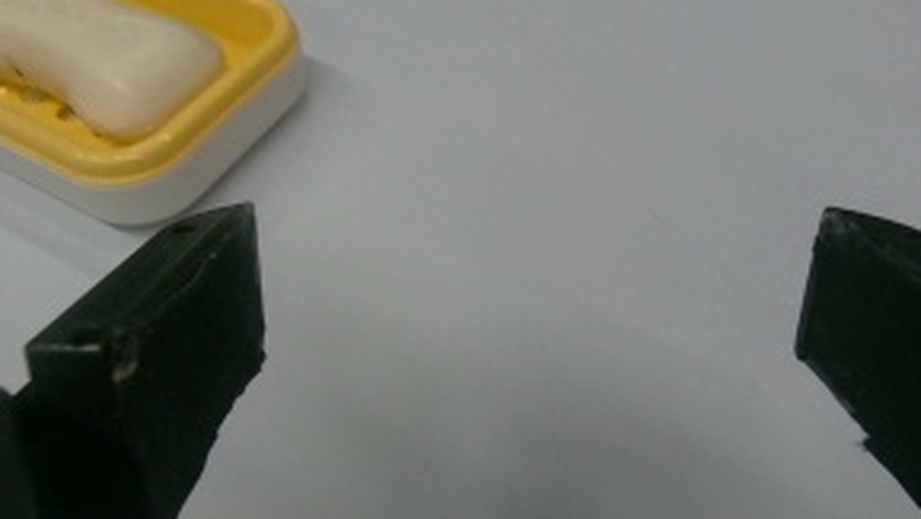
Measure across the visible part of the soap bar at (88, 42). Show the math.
True size ≈ 3.7 cm
Opposite edges: (60, 98), (109, 1)
Apparent size = √((109 − 60)² + (98 − 1)²) = 109 px
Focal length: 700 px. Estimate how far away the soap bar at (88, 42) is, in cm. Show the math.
Distance from the camera = focal length × true size / apparent size = 700 × 3.7 / 109 = 23.8 cm
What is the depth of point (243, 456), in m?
0.183
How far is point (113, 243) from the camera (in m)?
0.223
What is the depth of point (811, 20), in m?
0.321
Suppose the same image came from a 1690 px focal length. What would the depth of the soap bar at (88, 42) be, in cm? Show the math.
Distance from the camera = focal length × true size / apparent size = 1690 × 3.7 / 109 = 57.4 cm
